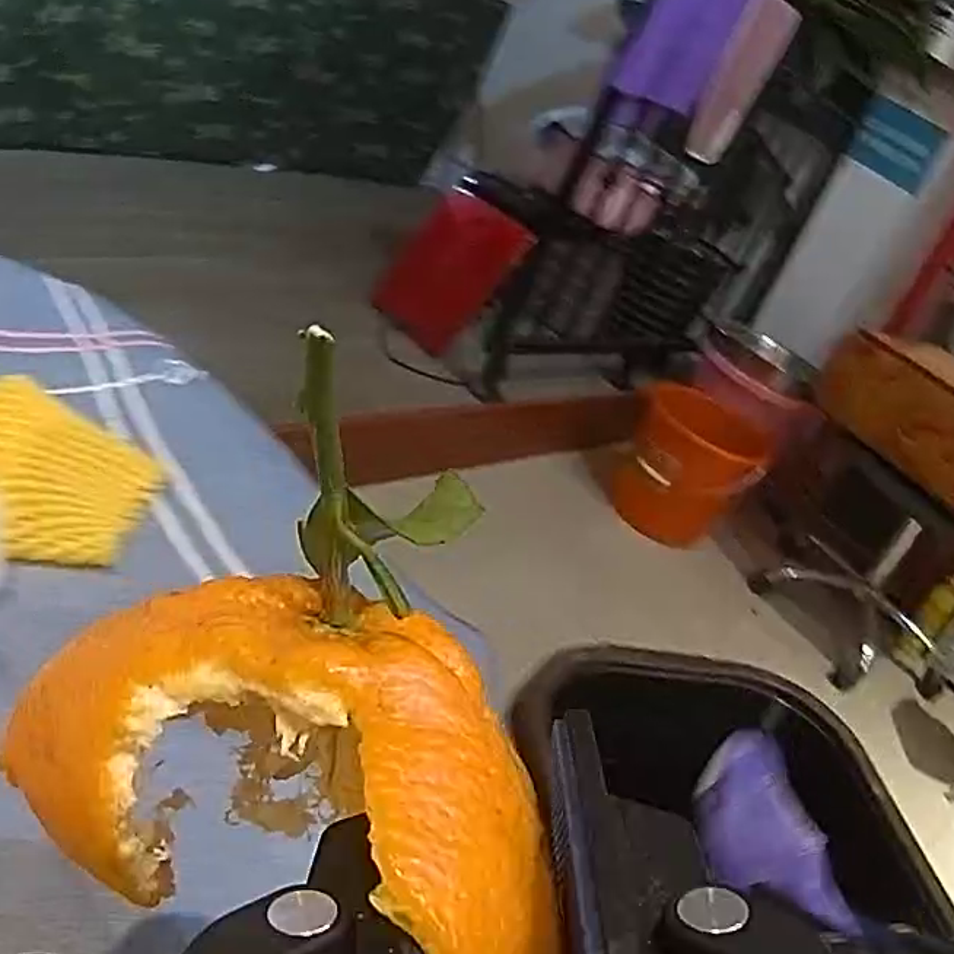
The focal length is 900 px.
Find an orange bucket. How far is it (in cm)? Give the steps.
Location: (695, 452)
Endpoints: (633, 443), (737, 495)
Size in pixels = sqrt((737 - 633)**2 + (495 - 443)**2) = 116 px
Physical size ~ 23.8 cm
Distance from the camera = focal length * physical size / size in pixels = 900 * 23.8 / 116 = 184.7 cm
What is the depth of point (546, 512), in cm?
176.3
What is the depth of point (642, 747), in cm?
47.6
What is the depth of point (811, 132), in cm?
210.4
